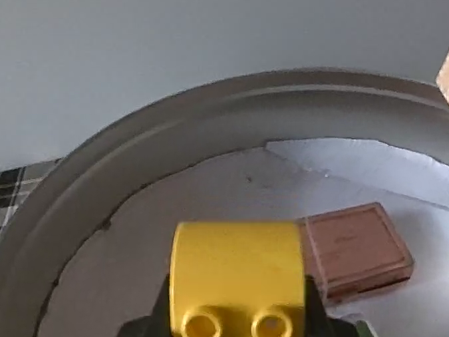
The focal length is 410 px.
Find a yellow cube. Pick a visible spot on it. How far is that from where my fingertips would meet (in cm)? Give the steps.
Where the fingertips would meet: pixel (238, 291), depth ≈ 13.1 cm
Yellow cube: pixel (237, 278), depth ≈ 8.8 cm
Forward = object depth - fingertip depth = 8.8 - 13.1 = -4.3 cm
Right of the fingertips ≈ 0.0 cm
Down from the fingertips ≈ -1.4 cm
Straight-line distance = sqrt(forward^2 + right^2 + down^2) = sqrt((-4.3)^2 + 0.0^2 + (-1.4)^2) = 4.5 cm
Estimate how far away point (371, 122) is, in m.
0.236
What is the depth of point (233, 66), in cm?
28.1
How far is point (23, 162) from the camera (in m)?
0.285
